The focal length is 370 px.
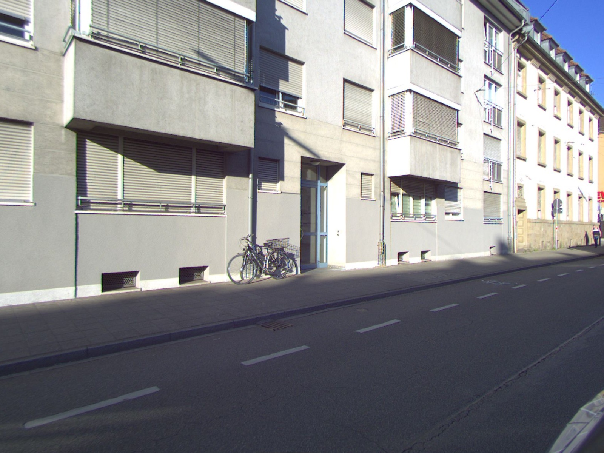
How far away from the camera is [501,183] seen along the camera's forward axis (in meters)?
19.3

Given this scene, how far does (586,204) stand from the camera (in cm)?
3089

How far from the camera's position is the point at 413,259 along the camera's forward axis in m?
14.0

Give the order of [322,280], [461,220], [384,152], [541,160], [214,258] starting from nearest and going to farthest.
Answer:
[214,258] → [322,280] → [384,152] → [461,220] → [541,160]

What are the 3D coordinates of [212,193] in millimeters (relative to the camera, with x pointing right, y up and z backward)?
(-2102, 736, -8676)

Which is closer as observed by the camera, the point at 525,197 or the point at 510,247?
the point at 510,247

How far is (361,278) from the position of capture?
9.61m

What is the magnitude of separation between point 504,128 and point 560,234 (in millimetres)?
10879

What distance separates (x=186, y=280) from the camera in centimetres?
836

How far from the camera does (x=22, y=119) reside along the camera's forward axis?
20.3ft

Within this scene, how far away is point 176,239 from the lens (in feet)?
26.1

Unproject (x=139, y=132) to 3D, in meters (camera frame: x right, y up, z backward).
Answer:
(-3.28, 1.82, -7.44)

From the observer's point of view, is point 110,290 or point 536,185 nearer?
point 110,290

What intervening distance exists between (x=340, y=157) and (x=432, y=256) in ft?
20.3

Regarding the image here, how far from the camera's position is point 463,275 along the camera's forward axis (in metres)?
11.0

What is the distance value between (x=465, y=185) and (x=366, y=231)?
6.99 m

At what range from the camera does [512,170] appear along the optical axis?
19974 millimetres

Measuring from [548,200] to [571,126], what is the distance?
767 centimetres

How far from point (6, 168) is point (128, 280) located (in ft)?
9.28

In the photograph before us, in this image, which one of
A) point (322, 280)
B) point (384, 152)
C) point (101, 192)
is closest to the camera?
point (101, 192)

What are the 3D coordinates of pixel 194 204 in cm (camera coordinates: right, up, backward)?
(-240, 47, -833)

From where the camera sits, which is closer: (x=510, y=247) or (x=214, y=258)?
(x=214, y=258)

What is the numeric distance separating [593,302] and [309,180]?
7.33 meters
